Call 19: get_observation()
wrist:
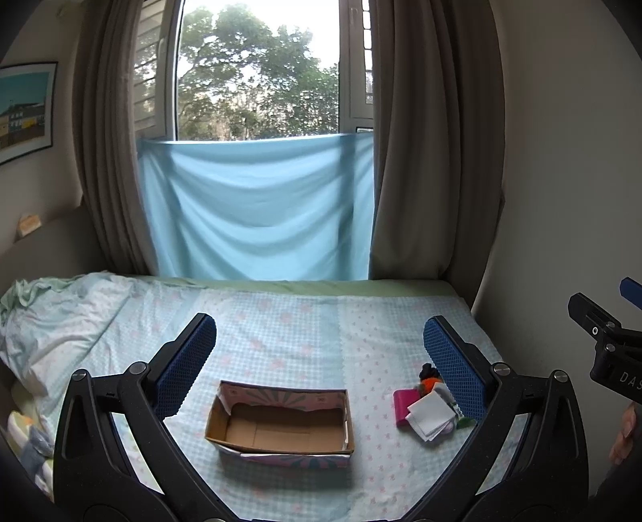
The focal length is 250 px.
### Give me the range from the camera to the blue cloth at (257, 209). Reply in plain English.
The camera is 116.2cm from the blue cloth at (257, 209).

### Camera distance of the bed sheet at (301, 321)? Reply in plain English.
Somewhere near 85.0cm.

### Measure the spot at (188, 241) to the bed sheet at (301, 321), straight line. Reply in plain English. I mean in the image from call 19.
It comes to 83.0cm.

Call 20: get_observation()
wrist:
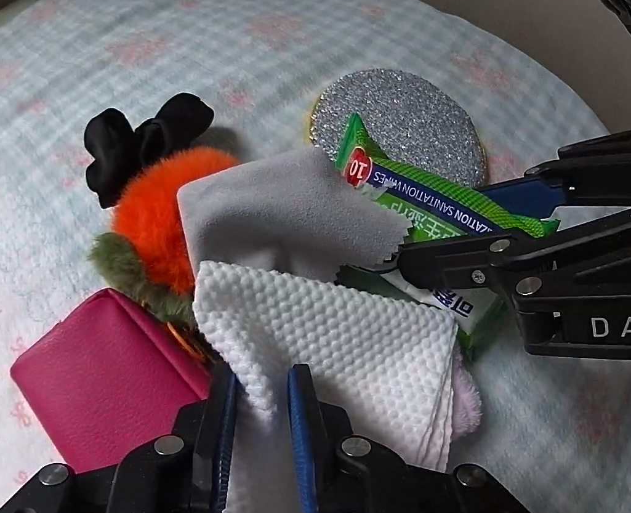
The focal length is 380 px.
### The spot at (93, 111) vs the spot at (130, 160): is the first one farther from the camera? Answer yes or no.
Yes.

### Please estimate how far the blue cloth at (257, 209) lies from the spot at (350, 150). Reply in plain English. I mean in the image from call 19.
About 52.3cm, straight-line.

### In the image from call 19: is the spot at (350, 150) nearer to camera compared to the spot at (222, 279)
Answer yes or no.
Yes.

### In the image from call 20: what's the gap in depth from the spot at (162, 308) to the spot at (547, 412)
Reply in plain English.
Depth difference is 2.0cm.

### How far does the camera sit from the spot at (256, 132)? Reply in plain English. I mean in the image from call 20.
About 21.2cm.

